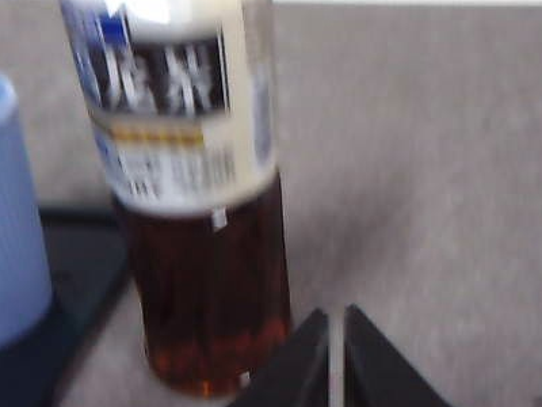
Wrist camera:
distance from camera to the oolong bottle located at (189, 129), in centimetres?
18.5

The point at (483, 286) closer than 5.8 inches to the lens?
Nope

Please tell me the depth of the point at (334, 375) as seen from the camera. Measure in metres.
0.264

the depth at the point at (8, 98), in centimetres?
25.1

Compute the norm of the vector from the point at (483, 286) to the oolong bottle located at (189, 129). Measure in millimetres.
187

